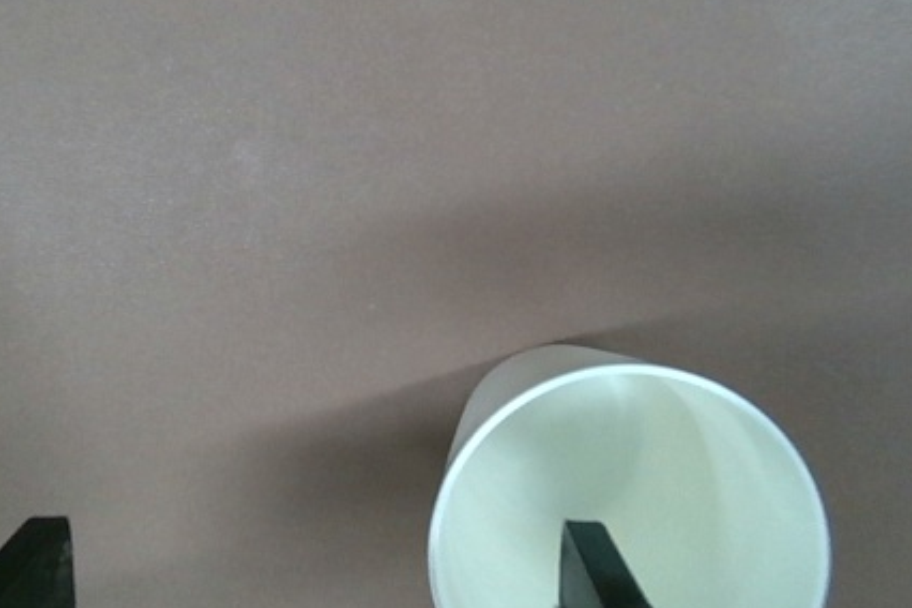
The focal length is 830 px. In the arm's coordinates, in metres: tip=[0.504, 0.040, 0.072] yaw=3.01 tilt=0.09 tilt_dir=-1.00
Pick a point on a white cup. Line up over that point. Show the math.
White cup: at (630, 446)
Going straight down, the gripper lands at: (350, 459)
Error right in the image: about 0.080 m
Error up in the image: about 0.005 m
Image right, in the arm's axes = (cos(yaw), sin(yaw)) = (cos(3.01), sin(3.01)) = (-0.991, 0.131)
Image up, in the arm's axes = (-sin(yaw), cos(yaw)) = (-0.131, -0.991)
Move = error right * image right + error up * image up = 0.080 * (-0.991, 0.131) + 0.005 * (-0.131, -0.991) = (-0.080, 0.006) m
Goal = tip + move = (0.504, 0.040) + (-0.080, 0.006) = (0.424, 0.046) m
Distance to move = sqrt((-0.080)^2 + 0.006^2) = 0.080 m
Lined up before the move (within 0.02 m)? 0.080 >= 0.02, so no
